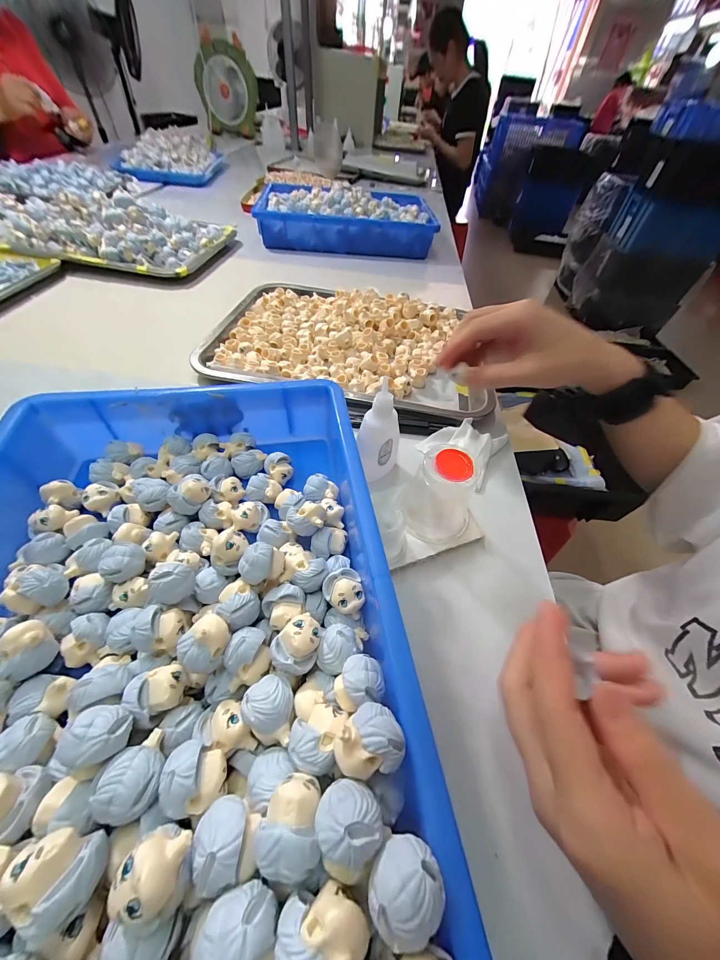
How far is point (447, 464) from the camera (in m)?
0.21
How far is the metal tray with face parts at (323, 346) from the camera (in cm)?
41.3
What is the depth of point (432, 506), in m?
0.26
